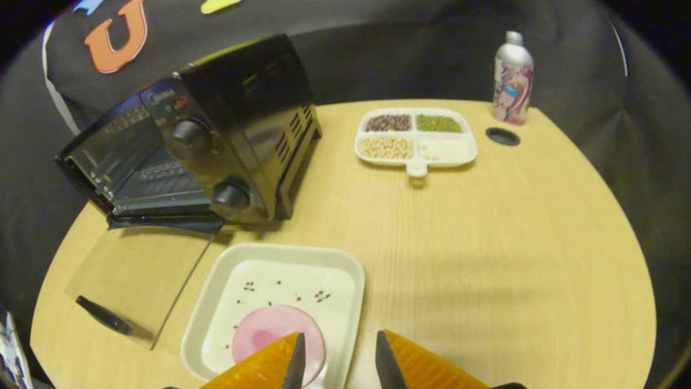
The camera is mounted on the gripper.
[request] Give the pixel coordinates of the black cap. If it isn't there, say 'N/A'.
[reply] (x=504, y=137)
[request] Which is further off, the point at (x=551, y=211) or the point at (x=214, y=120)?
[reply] point at (x=551, y=211)
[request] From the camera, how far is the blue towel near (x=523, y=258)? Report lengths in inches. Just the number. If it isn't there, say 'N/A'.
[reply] N/A
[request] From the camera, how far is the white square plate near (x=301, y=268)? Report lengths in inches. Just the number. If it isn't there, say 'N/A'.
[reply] 8.8
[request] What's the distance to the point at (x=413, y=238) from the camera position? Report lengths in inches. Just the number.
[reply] 8.9
